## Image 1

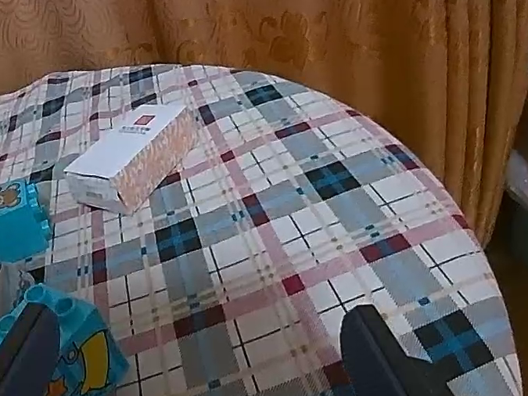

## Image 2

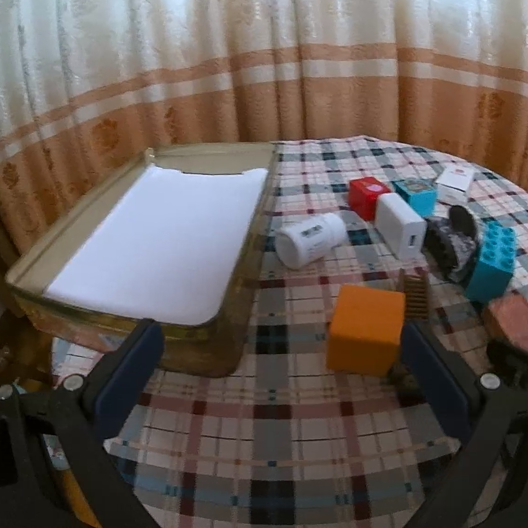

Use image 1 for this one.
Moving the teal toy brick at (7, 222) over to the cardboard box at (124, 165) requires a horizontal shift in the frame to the right.
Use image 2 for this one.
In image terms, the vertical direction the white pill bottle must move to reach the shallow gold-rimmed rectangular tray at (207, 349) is down.
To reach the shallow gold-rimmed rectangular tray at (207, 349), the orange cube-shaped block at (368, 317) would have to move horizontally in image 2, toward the left.
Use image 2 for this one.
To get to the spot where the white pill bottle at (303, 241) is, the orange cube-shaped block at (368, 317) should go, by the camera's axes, 1 inch to the left, 2 inches up and 3 inches forward.
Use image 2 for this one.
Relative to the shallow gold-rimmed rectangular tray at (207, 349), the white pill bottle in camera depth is farther.
